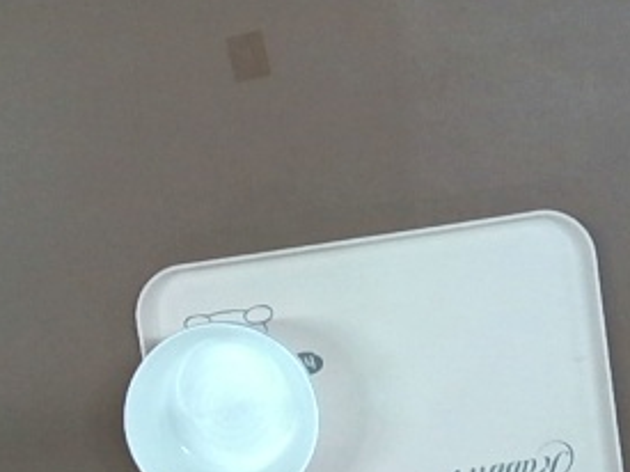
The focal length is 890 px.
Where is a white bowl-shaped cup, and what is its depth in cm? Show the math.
Location: (218, 402)
Opposite edges: (124, 419), (317, 419)
Apparent size = 317 − 124 = 193 px
True size ≈ 11.9 cm
Depth = focal length × true size ÷ apparent size = 890 × 11.9 ÷ 193 = 54.9 cm
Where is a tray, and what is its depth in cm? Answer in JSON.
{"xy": [452, 344], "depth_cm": 59.5}
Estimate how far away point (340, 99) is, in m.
0.583
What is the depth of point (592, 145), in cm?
58.4
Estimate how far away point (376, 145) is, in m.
0.585
